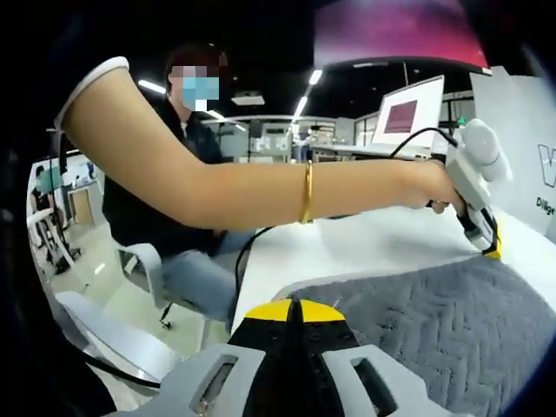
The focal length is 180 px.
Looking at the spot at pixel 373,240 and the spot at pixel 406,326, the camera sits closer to the spot at pixel 406,326.
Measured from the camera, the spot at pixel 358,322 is fourteen centimetres away.
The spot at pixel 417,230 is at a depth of thirty-three centimetres.
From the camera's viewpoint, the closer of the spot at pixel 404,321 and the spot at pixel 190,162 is the spot at pixel 404,321.
